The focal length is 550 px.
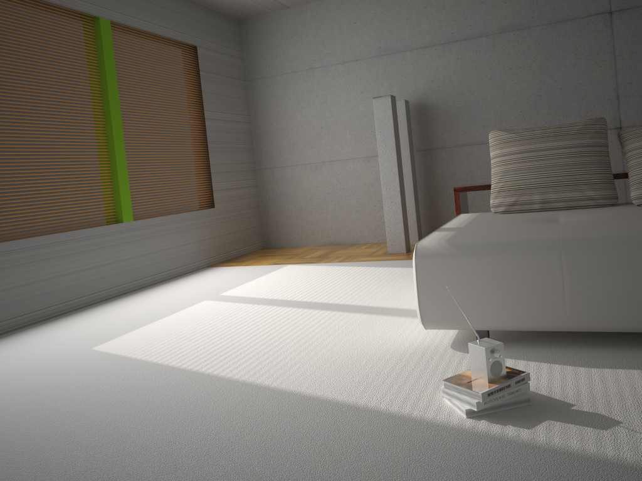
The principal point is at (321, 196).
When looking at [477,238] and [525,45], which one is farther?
[525,45]

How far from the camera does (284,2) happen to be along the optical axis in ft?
22.9

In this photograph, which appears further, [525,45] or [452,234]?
[525,45]

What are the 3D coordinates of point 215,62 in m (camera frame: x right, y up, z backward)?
(-1.31, 1.67, -6.92)

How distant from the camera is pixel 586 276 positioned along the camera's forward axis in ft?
8.04

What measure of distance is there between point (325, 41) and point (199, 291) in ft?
12.3

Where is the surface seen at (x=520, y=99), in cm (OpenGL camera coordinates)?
(224, 108, -623)

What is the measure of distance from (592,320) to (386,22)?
508cm

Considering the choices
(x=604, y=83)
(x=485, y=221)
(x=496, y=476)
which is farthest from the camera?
(x=604, y=83)

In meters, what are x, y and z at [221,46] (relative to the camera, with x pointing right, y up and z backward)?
(-1.27, 1.91, -7.06)

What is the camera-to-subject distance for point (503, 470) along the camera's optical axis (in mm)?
1608

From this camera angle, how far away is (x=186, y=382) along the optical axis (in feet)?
8.62

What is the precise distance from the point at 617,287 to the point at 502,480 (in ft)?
4.00

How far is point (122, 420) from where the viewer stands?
2.26 m

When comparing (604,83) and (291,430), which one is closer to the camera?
(291,430)

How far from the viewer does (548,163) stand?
373 centimetres

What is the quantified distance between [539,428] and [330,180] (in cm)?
548

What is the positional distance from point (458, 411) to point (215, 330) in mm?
1913

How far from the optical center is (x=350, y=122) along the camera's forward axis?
703 centimetres

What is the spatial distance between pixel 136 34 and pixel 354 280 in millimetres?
3402

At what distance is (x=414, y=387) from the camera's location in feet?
7.47

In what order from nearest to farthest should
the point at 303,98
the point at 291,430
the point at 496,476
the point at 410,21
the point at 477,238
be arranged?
the point at 496,476
the point at 291,430
the point at 477,238
the point at 410,21
the point at 303,98

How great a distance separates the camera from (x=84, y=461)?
1936 mm
